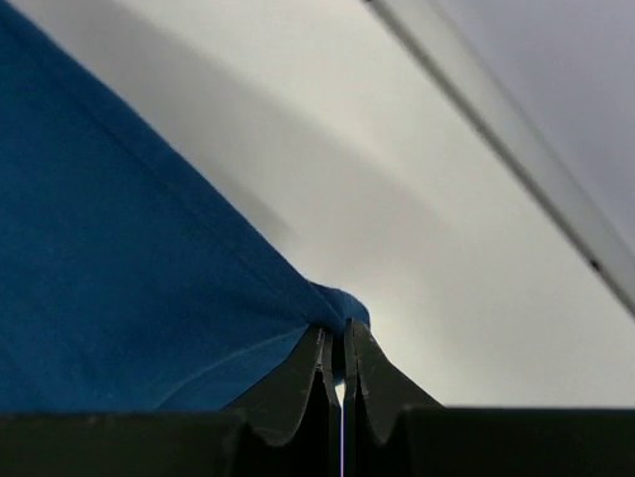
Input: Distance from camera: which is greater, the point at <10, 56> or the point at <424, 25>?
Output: The point at <424, 25>.
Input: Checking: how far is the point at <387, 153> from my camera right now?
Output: 25.8 cm.
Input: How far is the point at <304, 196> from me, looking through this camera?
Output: 24.7 cm.
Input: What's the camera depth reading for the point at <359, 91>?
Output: 24.9 cm.
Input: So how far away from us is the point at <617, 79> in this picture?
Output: 22.0 cm.
